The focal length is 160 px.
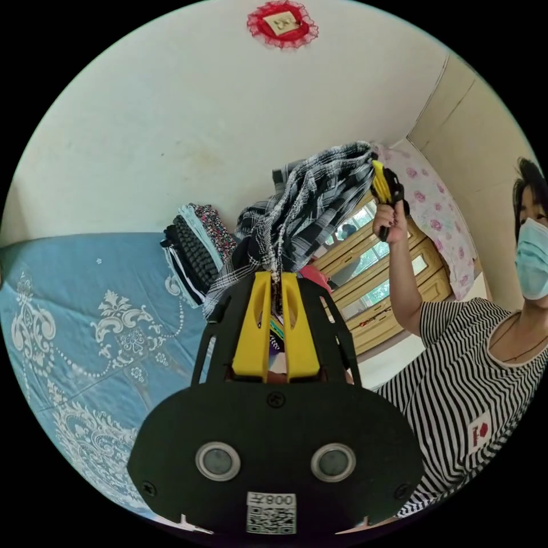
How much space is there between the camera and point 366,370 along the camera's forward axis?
218.9 centimetres

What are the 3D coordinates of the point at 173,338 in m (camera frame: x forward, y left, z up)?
(0.720, 0.542, -0.315)

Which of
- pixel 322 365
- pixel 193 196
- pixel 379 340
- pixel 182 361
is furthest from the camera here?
pixel 379 340

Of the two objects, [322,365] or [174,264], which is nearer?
[322,365]

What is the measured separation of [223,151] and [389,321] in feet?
8.707

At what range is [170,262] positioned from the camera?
942mm

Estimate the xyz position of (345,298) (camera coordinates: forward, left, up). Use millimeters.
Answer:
(2088, -953, -265)

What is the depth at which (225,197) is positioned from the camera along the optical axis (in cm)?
115.4

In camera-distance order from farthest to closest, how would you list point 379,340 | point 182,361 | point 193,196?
point 379,340
point 193,196
point 182,361

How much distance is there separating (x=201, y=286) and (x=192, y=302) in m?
0.121

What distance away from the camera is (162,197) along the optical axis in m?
0.737

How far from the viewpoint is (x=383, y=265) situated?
1.832 meters

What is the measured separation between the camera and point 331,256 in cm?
202.5

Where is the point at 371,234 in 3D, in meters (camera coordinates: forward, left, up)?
(1.839, -1.245, 0.580)

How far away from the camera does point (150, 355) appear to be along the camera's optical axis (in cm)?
56.5

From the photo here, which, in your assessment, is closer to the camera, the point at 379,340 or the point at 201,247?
the point at 201,247

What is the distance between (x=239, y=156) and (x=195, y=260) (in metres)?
0.711

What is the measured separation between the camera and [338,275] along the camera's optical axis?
2.082 meters

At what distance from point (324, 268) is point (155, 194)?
1.928m

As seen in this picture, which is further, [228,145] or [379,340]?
[379,340]

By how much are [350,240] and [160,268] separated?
6.778ft

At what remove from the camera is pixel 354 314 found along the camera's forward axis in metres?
2.131

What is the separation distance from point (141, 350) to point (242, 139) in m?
1.234
